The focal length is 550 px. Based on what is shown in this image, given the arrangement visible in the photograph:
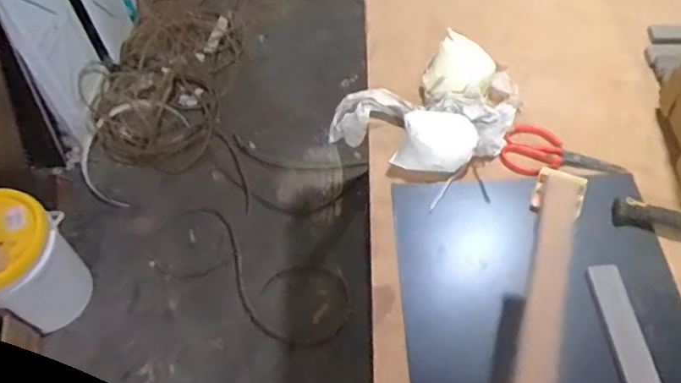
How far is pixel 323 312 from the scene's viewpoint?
5.464ft

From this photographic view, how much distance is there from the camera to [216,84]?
2144 millimetres

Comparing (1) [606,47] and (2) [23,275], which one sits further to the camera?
(2) [23,275]

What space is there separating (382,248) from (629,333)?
13.29 inches

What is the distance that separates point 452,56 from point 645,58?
1.186ft

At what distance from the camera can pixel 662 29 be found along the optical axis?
101.1 centimetres

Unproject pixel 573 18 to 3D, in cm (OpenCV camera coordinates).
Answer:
(46.4, -34.6, 110.4)

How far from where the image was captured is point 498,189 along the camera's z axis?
853 mm

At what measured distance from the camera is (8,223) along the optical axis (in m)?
1.432

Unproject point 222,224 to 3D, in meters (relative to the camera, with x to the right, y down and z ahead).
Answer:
(-0.403, 0.114, 1.884)

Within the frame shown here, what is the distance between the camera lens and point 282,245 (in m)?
1.844

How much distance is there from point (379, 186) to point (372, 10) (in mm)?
422

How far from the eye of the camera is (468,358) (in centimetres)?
71.4

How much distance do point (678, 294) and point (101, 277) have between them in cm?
160.3

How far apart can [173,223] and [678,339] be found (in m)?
1.541

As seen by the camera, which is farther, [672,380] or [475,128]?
[475,128]

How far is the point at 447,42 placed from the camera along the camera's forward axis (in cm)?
94.7

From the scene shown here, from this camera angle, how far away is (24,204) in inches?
57.24

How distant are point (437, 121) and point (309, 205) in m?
1.074

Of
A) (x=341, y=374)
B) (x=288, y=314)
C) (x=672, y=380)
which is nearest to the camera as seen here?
(x=672, y=380)

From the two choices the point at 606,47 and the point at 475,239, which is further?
the point at 606,47

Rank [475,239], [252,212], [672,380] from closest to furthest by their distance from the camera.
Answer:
[672,380]
[475,239]
[252,212]

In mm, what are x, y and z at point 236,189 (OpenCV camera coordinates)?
(-368, -5, 1944)
